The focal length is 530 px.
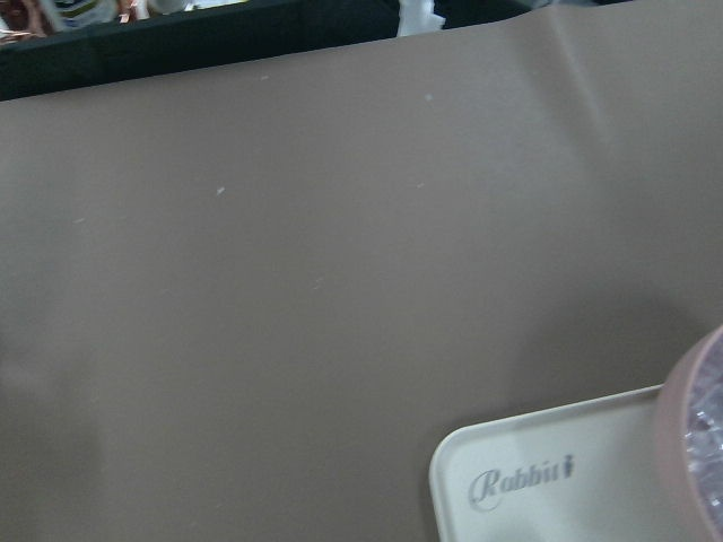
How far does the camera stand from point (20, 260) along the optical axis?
0.43 meters

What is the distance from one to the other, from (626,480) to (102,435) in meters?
0.39

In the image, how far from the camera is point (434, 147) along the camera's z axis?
0.49 m

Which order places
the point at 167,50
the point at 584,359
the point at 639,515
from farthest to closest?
1. the point at 167,50
2. the point at 584,359
3. the point at 639,515

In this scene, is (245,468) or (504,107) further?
(504,107)

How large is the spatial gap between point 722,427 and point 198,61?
1.729 feet

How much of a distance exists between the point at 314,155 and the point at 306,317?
0.15 meters

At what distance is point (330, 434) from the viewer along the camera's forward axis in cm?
40.2

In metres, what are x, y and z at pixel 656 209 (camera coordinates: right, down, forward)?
(0.276, -0.061, 0.491)

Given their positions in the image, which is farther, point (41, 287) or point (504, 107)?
point (504, 107)

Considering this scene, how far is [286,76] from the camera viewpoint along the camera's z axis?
0.50 meters

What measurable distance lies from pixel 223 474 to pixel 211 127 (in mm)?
300

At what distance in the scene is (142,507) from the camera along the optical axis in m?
0.38

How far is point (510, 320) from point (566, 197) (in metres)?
0.13

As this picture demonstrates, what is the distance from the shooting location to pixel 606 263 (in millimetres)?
470

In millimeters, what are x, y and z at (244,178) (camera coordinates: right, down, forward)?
(-104, -84, 466)

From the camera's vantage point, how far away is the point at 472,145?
49.6 cm

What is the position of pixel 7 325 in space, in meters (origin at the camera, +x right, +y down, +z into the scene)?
(-0.278, 0.041, 0.411)

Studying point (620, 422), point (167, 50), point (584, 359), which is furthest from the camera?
point (167, 50)

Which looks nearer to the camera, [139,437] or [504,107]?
[139,437]

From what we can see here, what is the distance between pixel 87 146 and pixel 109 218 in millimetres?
75

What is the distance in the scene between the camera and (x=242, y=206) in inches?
17.98

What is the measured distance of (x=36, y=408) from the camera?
1.292 feet
